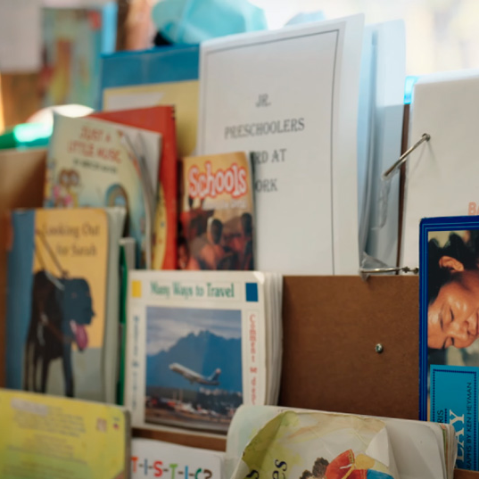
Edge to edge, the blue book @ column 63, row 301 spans 12.4 cm.
